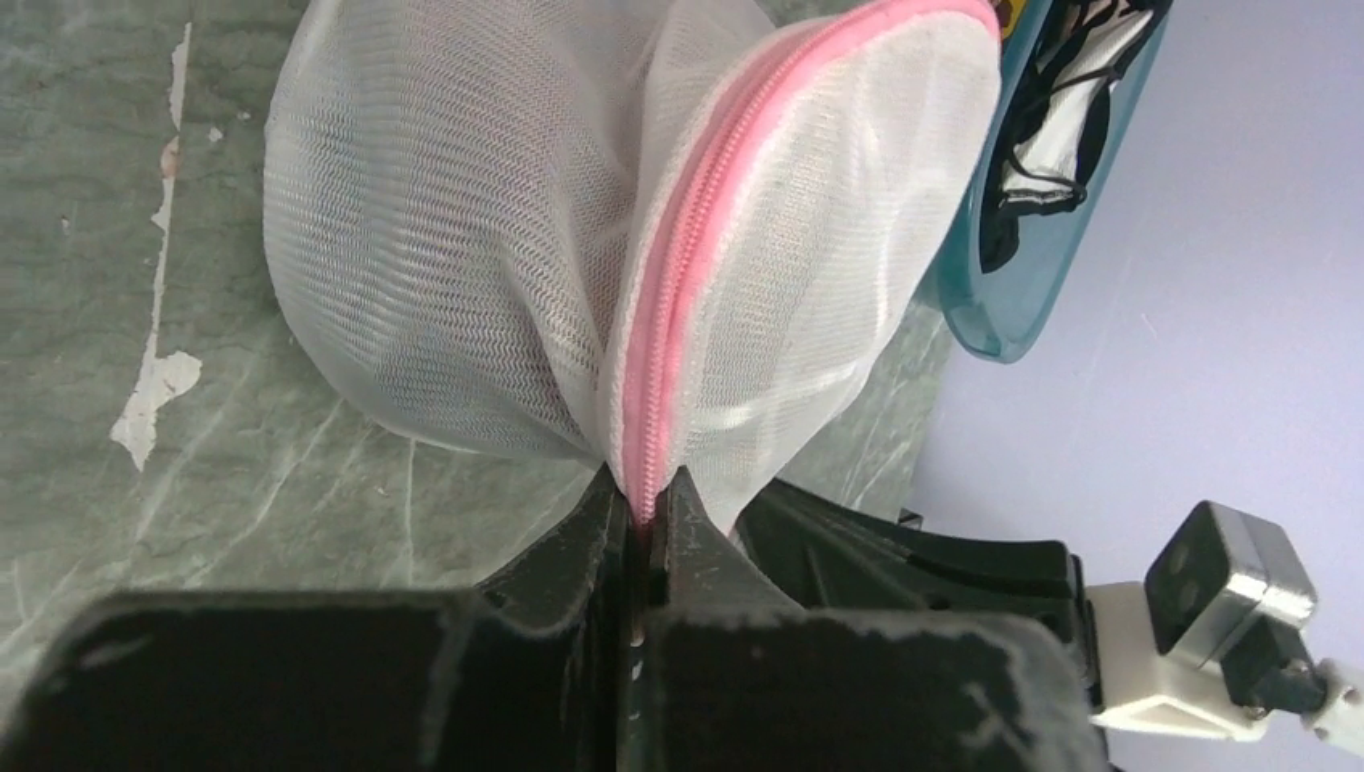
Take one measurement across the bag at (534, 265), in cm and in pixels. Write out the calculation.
Actual size: about 14.9 cm
Endpoints: (269, 265), (927, 265)
Apparent size = 927 - 269 = 658 px
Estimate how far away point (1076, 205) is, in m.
0.497
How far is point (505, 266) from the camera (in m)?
0.127
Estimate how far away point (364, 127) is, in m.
0.140
